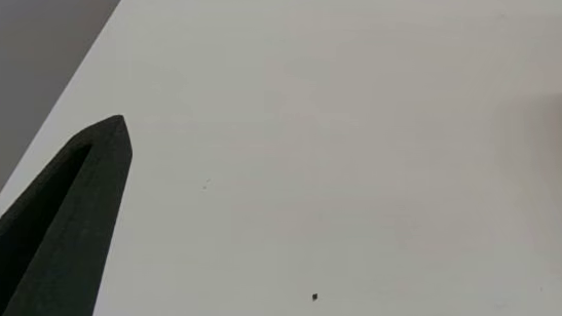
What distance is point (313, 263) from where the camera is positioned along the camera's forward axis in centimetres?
38.5

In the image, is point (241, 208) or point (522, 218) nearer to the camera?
point (522, 218)

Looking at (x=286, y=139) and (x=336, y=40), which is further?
(x=336, y=40)

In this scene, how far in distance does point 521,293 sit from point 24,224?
312 mm

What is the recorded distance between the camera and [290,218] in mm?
417

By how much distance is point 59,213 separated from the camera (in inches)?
3.81

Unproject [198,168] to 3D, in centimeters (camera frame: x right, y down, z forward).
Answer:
(-5.5, 0.7, 46.3)

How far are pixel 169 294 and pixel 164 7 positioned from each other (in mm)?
364

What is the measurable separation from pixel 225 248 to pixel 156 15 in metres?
0.324

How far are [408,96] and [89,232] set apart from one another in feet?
1.396

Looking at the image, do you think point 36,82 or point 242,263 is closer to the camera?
point 242,263

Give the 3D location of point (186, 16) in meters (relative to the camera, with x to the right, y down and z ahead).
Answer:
(-0.088, -0.135, 0.644)

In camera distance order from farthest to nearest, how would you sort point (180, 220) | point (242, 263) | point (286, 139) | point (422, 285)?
point (286, 139) → point (180, 220) → point (242, 263) → point (422, 285)

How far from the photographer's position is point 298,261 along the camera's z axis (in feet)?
1.274

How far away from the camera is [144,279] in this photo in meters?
0.390

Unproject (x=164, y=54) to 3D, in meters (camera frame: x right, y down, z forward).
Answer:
(-0.099, -0.090, 0.590)

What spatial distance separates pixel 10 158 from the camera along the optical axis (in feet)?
3.217

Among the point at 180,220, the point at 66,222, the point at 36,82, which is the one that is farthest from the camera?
the point at 36,82

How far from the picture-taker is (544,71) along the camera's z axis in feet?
1.686

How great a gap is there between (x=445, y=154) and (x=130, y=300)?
0.733ft

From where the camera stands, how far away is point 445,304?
0.352m

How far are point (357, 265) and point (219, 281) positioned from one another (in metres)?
0.079

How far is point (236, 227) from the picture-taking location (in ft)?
1.362
